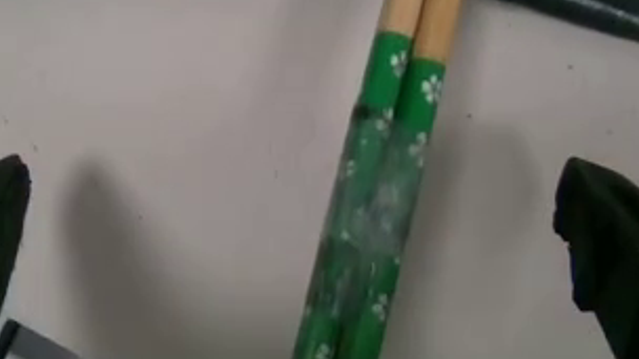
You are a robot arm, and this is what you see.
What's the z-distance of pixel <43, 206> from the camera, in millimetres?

143 mm.

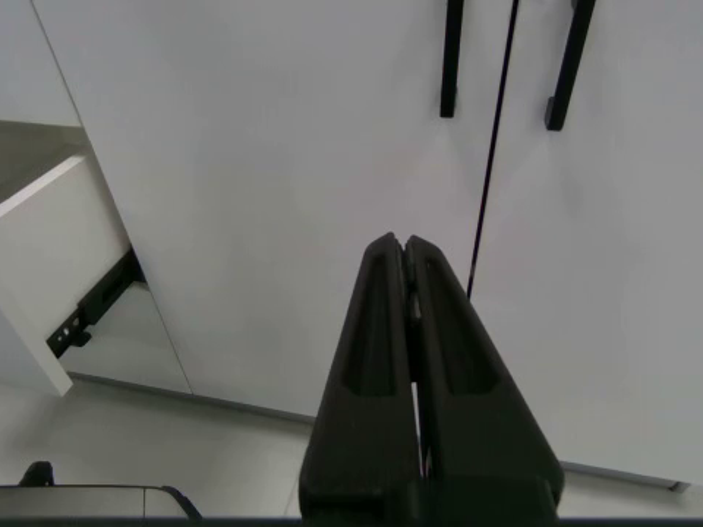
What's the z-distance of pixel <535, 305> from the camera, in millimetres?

504 mm.

